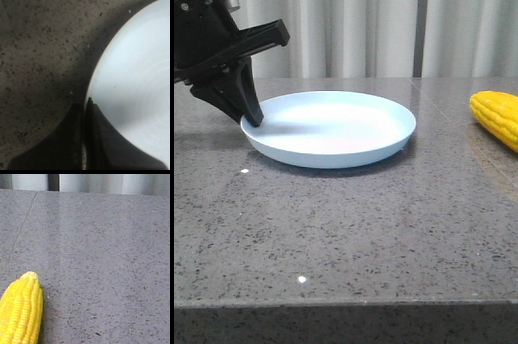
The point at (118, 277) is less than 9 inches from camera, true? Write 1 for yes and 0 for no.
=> 0
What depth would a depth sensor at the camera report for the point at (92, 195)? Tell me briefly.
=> Somewhere near 27.5 inches.
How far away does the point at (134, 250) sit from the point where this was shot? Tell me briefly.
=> That's 21.6 inches.
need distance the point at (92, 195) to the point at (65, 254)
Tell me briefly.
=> Roughly 7.8 inches in a straight line.
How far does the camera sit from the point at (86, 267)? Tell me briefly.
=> The camera is 20.0 inches from the point at (86, 267).
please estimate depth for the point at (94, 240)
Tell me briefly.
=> Around 22.3 inches.
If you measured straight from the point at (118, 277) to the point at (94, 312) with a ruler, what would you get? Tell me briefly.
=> Close to 2.9 inches.
